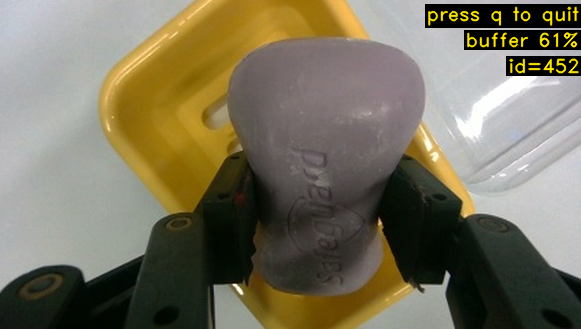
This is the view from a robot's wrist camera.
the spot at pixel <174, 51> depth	101 mm
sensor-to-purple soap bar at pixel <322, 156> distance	68 mm
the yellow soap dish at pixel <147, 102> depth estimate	112 mm
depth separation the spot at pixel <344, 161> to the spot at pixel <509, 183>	75 mm
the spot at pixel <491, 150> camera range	141 mm
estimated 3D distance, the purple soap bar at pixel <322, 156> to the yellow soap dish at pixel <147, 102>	79 mm
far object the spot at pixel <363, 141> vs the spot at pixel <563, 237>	the spot at pixel <563, 237>
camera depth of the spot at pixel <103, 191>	141 mm
